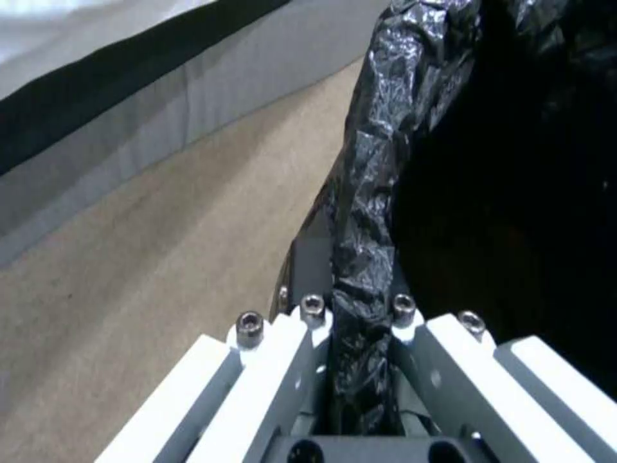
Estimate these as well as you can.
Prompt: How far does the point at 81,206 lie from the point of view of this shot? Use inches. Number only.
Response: 19.8

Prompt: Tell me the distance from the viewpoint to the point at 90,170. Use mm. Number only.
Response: 484

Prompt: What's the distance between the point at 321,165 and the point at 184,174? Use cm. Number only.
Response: 28.8

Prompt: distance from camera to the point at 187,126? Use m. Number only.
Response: 0.598

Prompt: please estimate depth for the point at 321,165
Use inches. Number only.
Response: 27.8

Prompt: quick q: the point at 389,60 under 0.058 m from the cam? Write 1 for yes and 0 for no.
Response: 0

